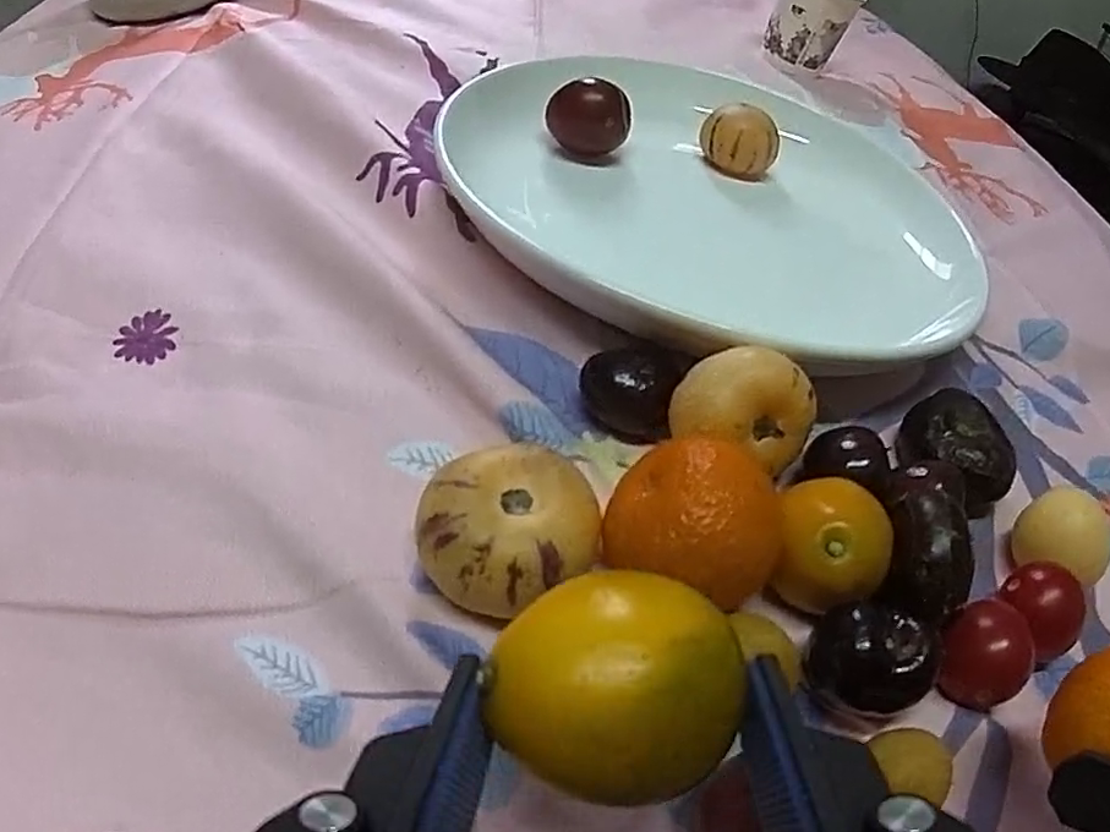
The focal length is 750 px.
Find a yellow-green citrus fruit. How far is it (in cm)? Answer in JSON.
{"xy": [616, 684], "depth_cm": 10.1}
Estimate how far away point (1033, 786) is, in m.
0.180
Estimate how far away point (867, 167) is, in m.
0.374
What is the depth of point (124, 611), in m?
0.162
